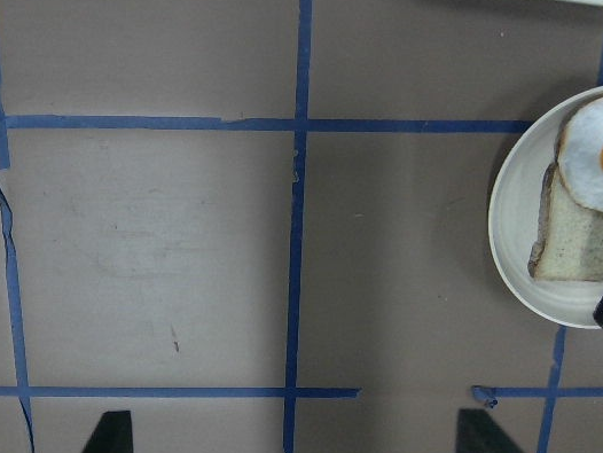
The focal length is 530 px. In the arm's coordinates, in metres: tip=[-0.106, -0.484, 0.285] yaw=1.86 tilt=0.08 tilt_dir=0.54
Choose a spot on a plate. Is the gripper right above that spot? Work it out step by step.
Plate: at (568, 304)
Spot straight below the gripper: (258, 235)
Error right in the image ≈ 0.264 m
Error up in the image ≈ -0.067 m
Image right, in the arm's axes = (cos(yaw), sin(yaw)) = (cos(1.86), sin(1.86)) = (-0.285, 0.958)
Image up, in the arm's axes = (-sin(yaw), cos(yaw)) = (-0.958, -0.285)
Move = error right * image right + error up * image up = 0.264 * (-0.285, 0.958) + (-0.067) * (-0.958, -0.285) = (-0.011, 0.272) m
Goal = tip + move = (-0.106, -0.484) + (-0.011, 0.272) = (-0.117, -0.212) m
Distance to move = sqrt((-0.011)^2 + 0.272^2) = 0.272 m
Lined up (within 0.02 m)? 0.272 >= 0.02, so no
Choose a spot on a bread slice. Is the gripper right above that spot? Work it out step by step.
Bread slice: at (572, 248)
Spot straight below the gripper: (258, 235)
Error right in the image ≈ 0.257 m
Error up in the image ≈ -0.016 m
Image right, in the arm's axes = (cos(yaw), sin(yaw)) = (cos(1.86), sin(1.86)) = (-0.285, 0.958)
Image up, in the arm's axes = (-sin(yaw), cos(yaw)) = (-0.958, -0.285)
Move = error right * image right + error up * image up = 0.257 * (-0.285, 0.958) + (-0.016) * (-0.958, -0.285) = (-0.058, 0.251) m
Goal = tip + move = (-0.106, -0.484) + (-0.058, 0.251) = (-0.164, -0.233) m
Distance to move = sqrt((-0.058)^2 + 0.251^2) = 0.258 m
Lined up (within 0.02 m)? 0.258 >= 0.02, so no
